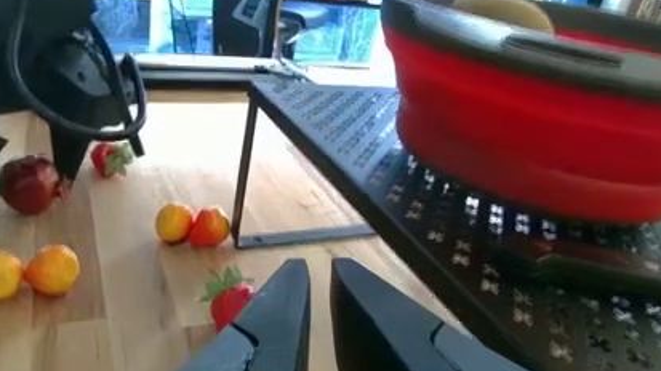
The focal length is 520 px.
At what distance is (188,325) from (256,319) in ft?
0.89

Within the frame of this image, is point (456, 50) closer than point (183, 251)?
Yes

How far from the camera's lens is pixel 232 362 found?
6.2 centimetres

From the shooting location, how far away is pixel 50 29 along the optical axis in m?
0.31

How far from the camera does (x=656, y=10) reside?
3.37 metres

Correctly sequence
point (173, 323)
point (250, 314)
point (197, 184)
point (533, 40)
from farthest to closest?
point (197, 184) → point (173, 323) → point (533, 40) → point (250, 314)

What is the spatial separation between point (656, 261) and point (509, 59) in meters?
0.10

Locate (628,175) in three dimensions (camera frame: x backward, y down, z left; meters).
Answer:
(-0.208, -0.004, -0.112)

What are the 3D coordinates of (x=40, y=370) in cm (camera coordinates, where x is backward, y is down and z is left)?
(-27.0, 10.2, 16.0)

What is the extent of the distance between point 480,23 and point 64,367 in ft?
0.89

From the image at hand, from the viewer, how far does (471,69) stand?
0.632 feet

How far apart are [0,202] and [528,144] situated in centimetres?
39.8

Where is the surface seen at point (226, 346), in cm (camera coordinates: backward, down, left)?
(-6.6, 2.1, 1.4)

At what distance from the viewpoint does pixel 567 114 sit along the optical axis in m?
0.19

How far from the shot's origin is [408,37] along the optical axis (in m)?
0.21

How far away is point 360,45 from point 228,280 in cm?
334.0

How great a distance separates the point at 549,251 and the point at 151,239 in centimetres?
30.6

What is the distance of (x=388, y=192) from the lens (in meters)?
0.24

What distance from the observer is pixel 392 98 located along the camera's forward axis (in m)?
0.38

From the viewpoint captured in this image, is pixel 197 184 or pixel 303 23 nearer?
pixel 197 184

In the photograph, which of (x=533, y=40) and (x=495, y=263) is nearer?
(x=533, y=40)

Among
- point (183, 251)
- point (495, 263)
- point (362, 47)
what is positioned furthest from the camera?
point (362, 47)

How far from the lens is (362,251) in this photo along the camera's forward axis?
17.50 inches
